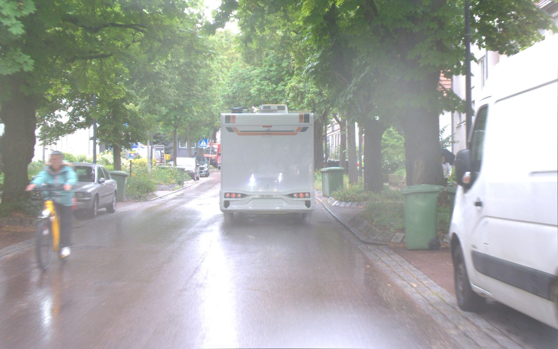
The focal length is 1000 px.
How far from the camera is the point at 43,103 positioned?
77.7ft

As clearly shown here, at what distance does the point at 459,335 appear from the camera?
8.87 metres

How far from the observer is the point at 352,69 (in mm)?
30375

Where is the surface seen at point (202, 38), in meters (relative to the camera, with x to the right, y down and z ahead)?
(-1.96, -3.46, 26.16)

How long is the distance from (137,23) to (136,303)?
54.2 feet

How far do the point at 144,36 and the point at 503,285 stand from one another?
21.6 m

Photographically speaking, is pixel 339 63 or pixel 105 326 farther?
pixel 339 63

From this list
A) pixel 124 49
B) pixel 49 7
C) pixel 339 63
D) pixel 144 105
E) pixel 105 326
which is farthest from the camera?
pixel 144 105

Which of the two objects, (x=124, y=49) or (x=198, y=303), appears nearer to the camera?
(x=198, y=303)

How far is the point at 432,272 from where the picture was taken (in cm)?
1375

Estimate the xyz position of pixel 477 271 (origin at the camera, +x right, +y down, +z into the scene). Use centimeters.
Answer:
(193, 96, 961)

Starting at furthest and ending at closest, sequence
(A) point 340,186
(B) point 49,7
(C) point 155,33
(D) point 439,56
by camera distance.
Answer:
(A) point 340,186 → (C) point 155,33 → (B) point 49,7 → (D) point 439,56

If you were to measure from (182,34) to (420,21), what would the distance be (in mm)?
8792

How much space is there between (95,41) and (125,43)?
5093 millimetres

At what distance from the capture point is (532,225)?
743cm

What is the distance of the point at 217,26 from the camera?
2846 cm

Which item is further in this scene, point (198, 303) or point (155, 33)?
point (155, 33)

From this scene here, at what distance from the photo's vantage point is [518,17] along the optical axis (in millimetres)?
20890

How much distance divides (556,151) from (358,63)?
78.5ft

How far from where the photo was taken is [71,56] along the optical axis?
78.5ft

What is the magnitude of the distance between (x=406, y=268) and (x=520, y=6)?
41.2ft

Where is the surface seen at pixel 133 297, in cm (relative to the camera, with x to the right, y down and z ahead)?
(-157, 138, 1095)

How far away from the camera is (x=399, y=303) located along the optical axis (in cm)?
1083
